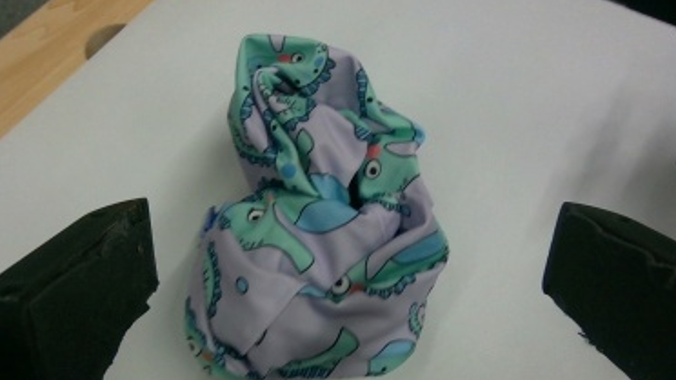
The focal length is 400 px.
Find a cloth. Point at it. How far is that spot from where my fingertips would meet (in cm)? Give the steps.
Where the fingertips would meet: pixel (346, 226), depth ≈ 11.4 cm
Cloth: pixel (324, 251), depth ≈ 16.5 cm
Ahead = object depth - fingertip depth = 16.5 - 11.4 = 5.1 cm
Right of the fingertips ≈ -0.5 cm
Down from the fingertips ≈ 1.4 cm
Distance = sqrt(ahead^2 + right^2 + down^2) = sqrt(5.1^2 + (-0.5)^2 + 1.4^2) = 5.3 cm
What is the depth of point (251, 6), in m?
0.32
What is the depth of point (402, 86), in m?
0.29
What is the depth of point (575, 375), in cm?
22.1
